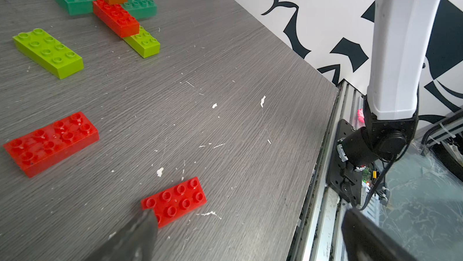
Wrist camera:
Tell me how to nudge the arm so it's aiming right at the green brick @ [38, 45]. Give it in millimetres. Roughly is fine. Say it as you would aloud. left two hundred fifty-seven millimetres, up forty-seven millimetres
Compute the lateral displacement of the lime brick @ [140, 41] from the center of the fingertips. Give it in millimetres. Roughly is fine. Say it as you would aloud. left one hundred seventy-five millimetres
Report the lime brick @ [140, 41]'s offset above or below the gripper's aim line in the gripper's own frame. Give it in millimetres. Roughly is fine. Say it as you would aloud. up thirty-eight millimetres
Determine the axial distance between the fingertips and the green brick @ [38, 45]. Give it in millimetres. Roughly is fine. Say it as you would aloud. one hundred eighty-seven millimetres
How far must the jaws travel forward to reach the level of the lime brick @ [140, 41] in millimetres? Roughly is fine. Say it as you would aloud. two hundred seventy-seven millimetres
